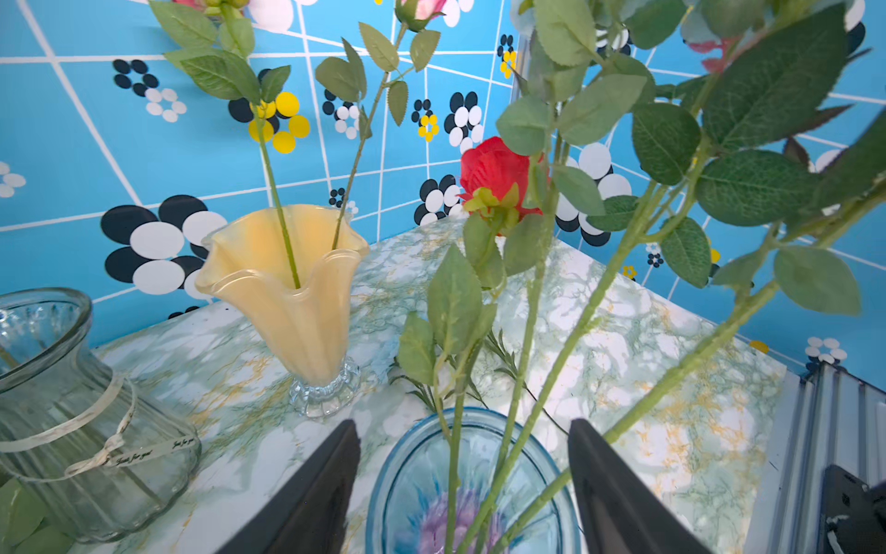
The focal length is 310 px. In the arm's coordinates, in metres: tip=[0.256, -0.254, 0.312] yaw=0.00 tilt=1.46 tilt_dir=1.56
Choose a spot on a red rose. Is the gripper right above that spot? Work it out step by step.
Red rose: at (494, 176)
Where the gripper would land: below the picture
Error right in the picture ≈ 0.026 m
Error up in the picture ≈ 0.170 m
Picture right, in the arm's axes = (cos(yaw), sin(yaw)) = (cos(0.00), sin(0.00)) = (1.000, 0.000)
Picture up, in the arm's axes = (-sin(yaw), cos(yaw)) = (0.000, 1.000)
Move = error right * picture right + error up * picture up = 0.026 * (1.000, 0.000) + 0.170 * (0.000, 1.000) = (0.026, 0.170) m
Target = tip + move = (0.256, -0.254) + (0.026, 0.170) = (0.282, -0.084) m
Distance to move = sqrt(0.026^2 + 0.170^2) = 0.172 m
Lined up (within 0.02 m)? 0.172 >= 0.02, so no
